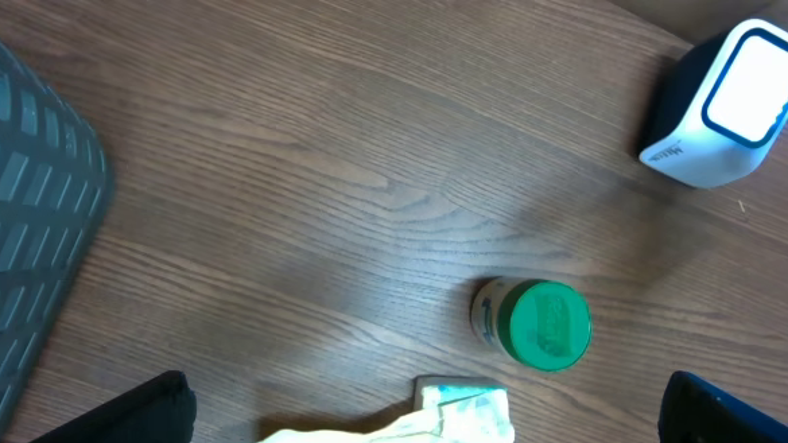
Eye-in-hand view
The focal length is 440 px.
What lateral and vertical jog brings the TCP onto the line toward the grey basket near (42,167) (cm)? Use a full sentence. To face the grey basket head-on, the hand should translate 18.7 centimeters left and 0.9 centimeters up.
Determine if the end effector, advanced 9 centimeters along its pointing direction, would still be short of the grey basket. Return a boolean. true
